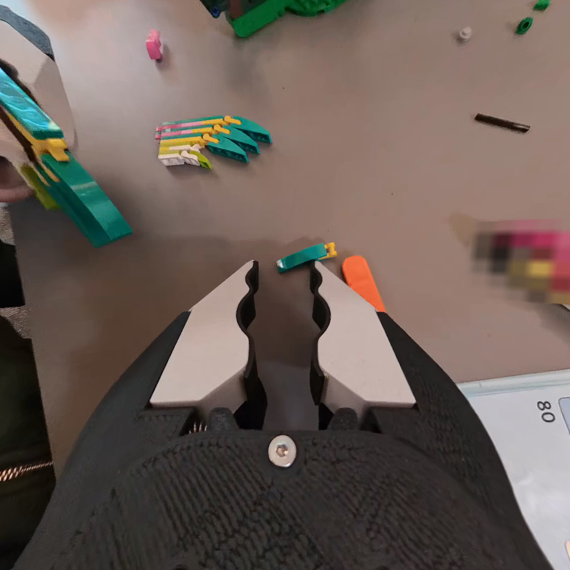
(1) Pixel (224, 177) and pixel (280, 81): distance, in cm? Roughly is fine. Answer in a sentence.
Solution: Measured point to point, pixel (224, 177) and pixel (280, 81) are 9 cm apart.
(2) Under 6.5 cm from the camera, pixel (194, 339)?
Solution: No.
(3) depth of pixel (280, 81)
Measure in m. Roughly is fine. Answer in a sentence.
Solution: Along the camera's viewing axis, pixel (280, 81) is 0.19 m out.
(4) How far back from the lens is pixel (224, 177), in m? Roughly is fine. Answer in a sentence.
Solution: From the viewpoint of this photo, pixel (224, 177) is 0.18 m away.
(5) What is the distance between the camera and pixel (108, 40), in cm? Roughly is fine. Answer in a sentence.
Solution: Relative to the camera, pixel (108, 40) sits at a depth of 22 cm.
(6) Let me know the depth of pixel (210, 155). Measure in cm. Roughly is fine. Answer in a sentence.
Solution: The camera is separated from pixel (210, 155) by 18 cm.
